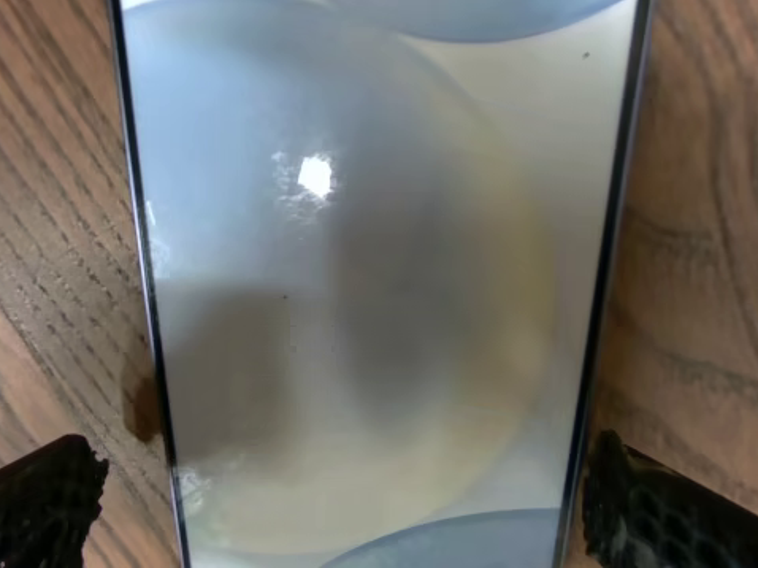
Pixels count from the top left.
For the fingers to point straight at the phone, how much horizontal and vertical travel is needed?
right 0.6 cm and up 5.8 cm
